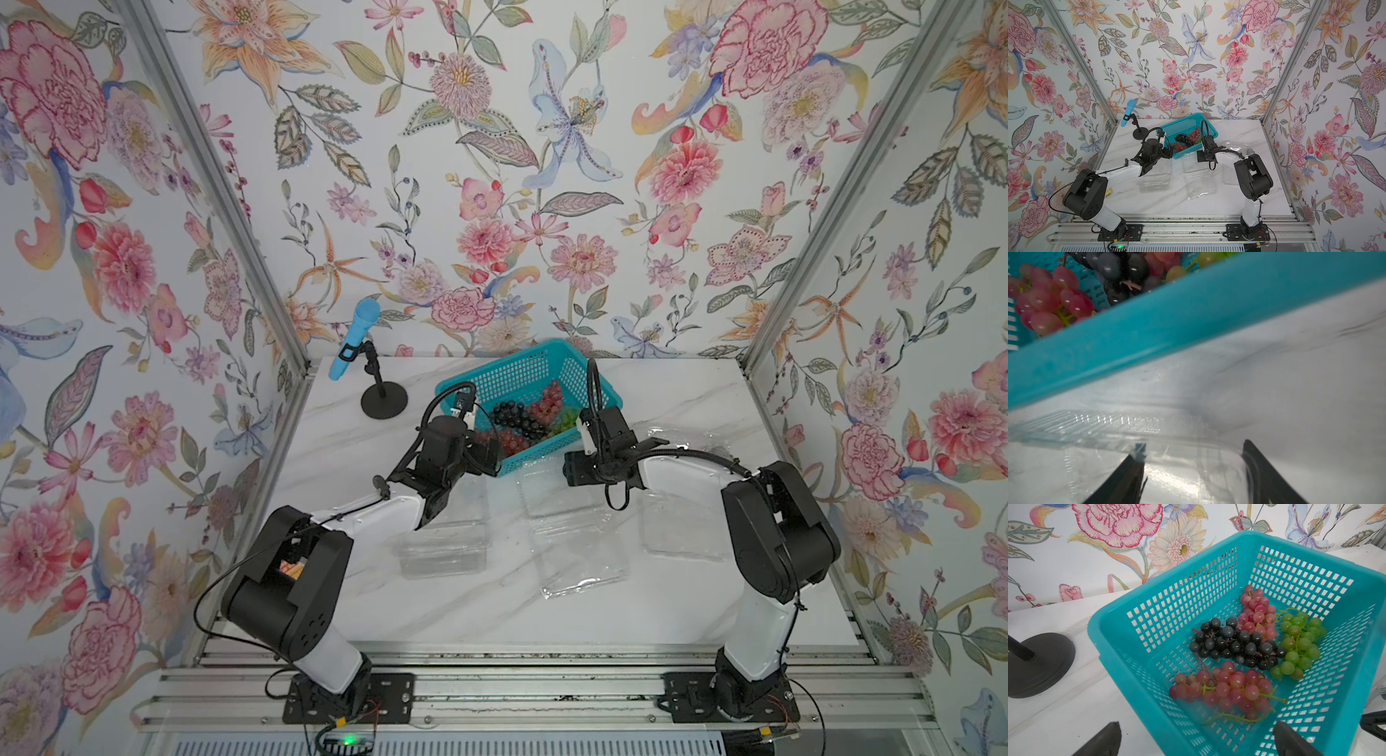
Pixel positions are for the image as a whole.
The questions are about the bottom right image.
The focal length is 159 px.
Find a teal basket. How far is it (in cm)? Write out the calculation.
Pixel: (1120, 660)
Edge pixels: (1092, 616), (1364, 705)
Span in the image = √((1364 − 1092)² + (705 − 616)²) = 286 px
True span ≈ 27.6 cm
Distance = focal length × true span ÷ span in the image = 159 × 27.6 ÷ 286 = 15.3 cm
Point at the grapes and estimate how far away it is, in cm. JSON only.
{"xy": [1242, 655], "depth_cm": 24.7}
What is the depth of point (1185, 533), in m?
0.34
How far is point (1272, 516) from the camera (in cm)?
36.9
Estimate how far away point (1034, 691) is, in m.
0.24
